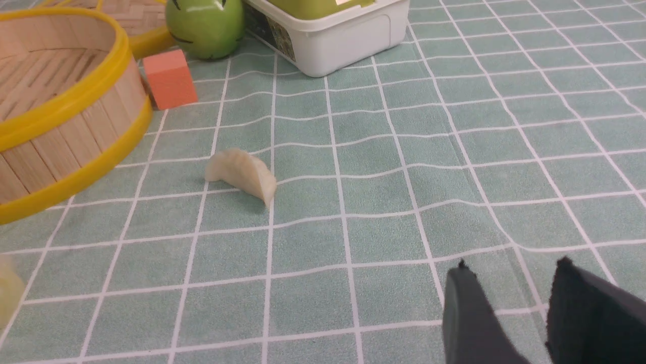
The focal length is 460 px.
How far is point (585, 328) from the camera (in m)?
0.091
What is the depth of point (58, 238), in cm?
29.8
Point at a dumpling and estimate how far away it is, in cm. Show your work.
Position in the image: (242, 175)
Edge pixels: (209, 158), (276, 189)
Span in pixels = √((276 − 209)² + (189 − 158)²) = 74 px
Actual span ≈ 5.4 cm
Distance = focal length × actual span ÷ span in pixels = 460 × 5.4 ÷ 74 = 33.6 cm
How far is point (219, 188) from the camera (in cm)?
32.2
